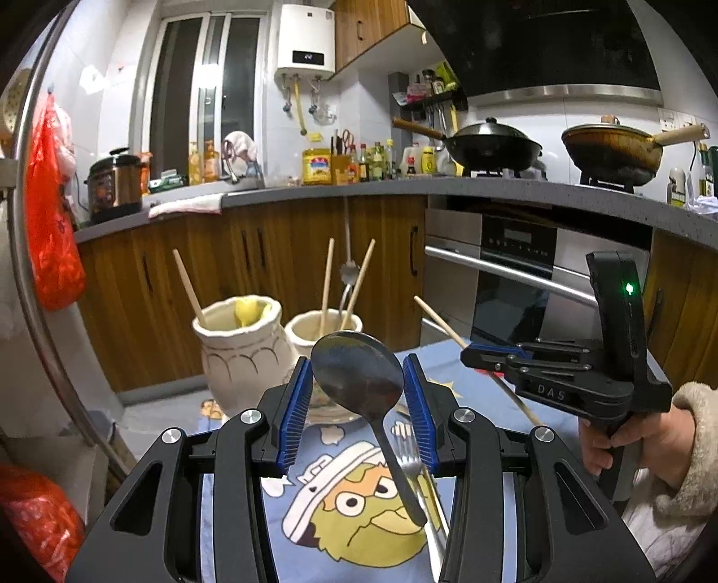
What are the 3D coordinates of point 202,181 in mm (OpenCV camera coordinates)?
(-885, -646, 1272)

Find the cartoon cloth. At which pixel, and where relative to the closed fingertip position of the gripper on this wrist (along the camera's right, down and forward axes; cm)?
[355, 502], offset (-0.4, 15.5, 7.2)

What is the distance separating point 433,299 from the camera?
798mm

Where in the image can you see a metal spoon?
[359,381]

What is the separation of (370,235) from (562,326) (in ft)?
2.425

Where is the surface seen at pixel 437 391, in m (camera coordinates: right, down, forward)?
(0.029, 0.036, 0.096)

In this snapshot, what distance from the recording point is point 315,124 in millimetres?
1441

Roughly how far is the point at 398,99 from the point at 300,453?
1.617 m

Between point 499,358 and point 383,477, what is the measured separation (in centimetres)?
15.9

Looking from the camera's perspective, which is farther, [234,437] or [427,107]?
[427,107]

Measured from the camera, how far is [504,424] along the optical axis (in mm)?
274

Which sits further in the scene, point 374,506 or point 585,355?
point 374,506

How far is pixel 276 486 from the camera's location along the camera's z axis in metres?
0.213

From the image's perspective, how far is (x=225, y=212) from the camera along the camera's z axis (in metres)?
0.899

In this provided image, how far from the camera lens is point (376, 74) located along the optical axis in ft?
4.155

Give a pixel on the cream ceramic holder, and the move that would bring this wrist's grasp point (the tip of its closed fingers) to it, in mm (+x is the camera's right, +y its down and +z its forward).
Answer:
(245, 350), offset (-94, 10, 80)

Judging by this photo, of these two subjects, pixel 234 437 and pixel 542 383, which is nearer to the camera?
pixel 234 437

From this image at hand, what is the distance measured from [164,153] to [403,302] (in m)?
1.590

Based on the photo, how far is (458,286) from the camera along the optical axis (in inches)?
27.48

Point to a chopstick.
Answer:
(438, 319)

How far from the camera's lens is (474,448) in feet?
0.207
